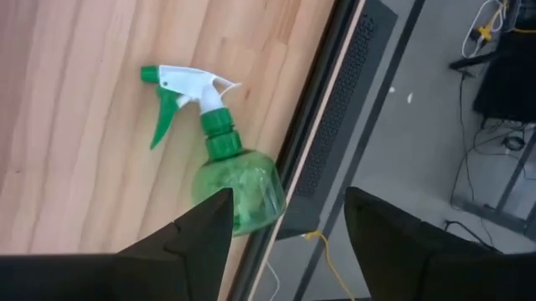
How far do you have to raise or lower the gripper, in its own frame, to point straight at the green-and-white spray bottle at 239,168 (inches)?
1.8 in down
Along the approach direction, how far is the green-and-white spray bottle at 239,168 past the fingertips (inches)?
5.1 in
